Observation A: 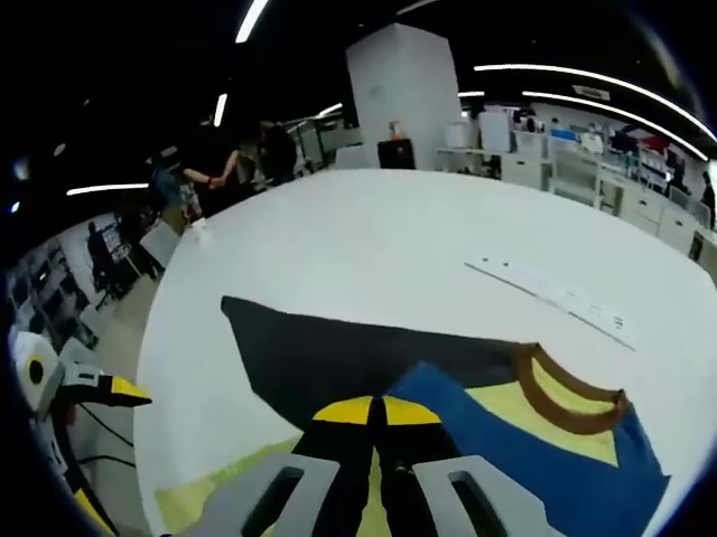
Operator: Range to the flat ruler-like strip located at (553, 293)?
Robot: About 257 mm.
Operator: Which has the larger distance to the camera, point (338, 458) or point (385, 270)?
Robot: Point (385, 270).
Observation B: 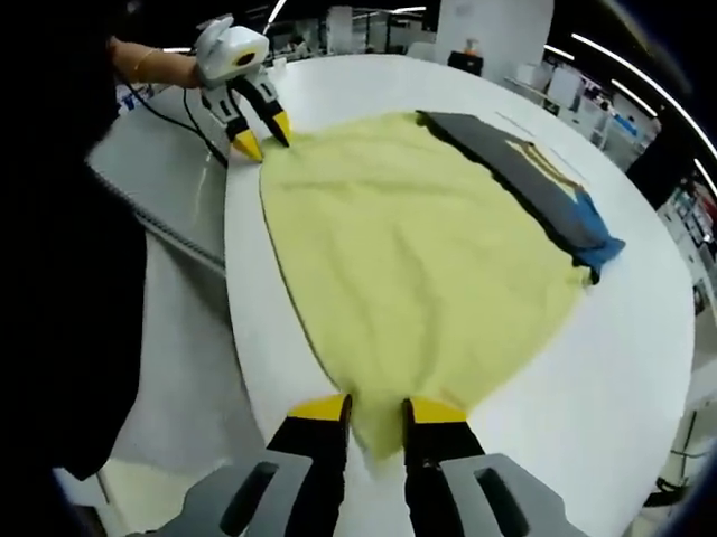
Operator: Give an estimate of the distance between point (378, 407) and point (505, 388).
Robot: About 79 mm.
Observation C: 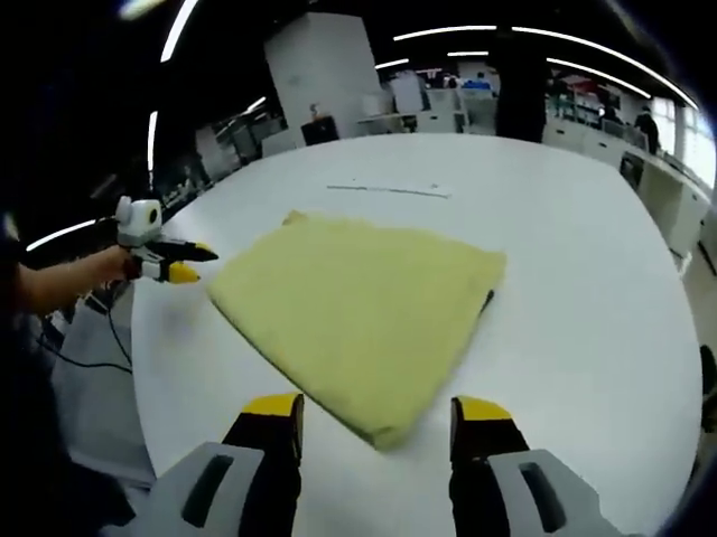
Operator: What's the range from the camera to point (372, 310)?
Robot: About 212 mm.
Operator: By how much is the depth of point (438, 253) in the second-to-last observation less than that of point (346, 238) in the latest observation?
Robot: 152 mm.
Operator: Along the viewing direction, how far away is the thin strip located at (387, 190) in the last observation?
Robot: About 424 mm.
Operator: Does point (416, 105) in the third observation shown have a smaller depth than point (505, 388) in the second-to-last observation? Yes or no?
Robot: No.
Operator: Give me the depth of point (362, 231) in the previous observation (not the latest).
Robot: About 175 mm.
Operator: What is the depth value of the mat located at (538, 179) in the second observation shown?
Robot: About 232 mm.
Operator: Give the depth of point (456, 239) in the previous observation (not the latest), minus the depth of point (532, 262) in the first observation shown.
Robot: -148 mm.
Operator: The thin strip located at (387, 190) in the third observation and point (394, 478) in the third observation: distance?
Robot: About 434 mm.
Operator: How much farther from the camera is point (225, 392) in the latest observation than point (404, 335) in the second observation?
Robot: 49 mm.
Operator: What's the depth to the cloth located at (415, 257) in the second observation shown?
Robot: About 163 mm.
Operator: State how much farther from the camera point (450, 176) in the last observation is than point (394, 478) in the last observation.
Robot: About 310 mm.
